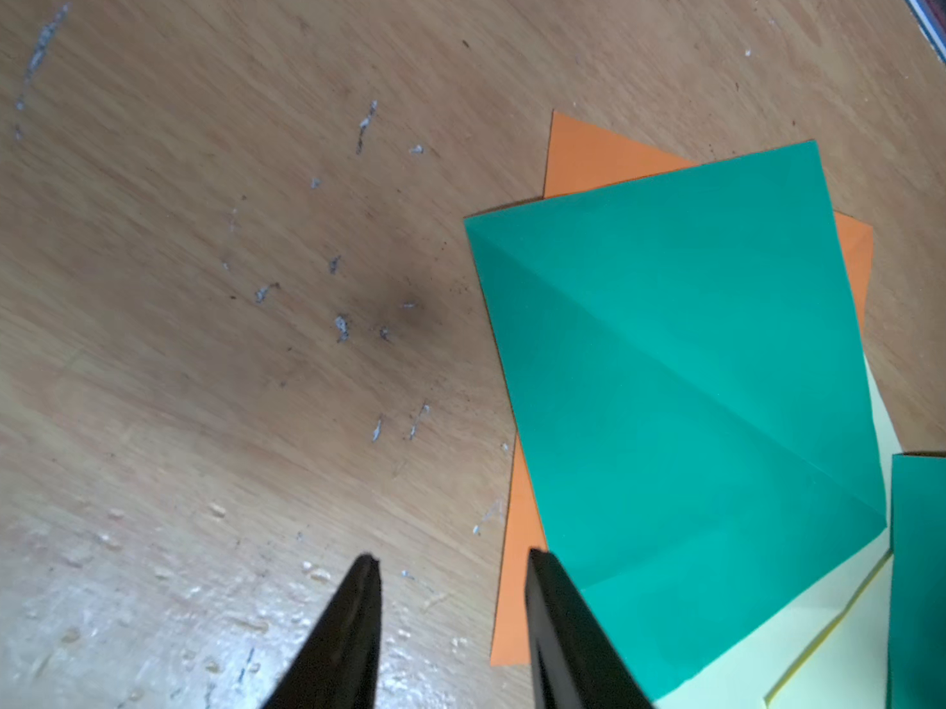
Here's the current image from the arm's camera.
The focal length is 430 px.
Turning the image 90 degrees counterclockwise, in which half would the green paper seen at (669,291) land, bottom or top?
=> top
Sweeping your eyes across from the left edge, would the green paper seen at (669,291) be seen after or before the midpoint?
=> after
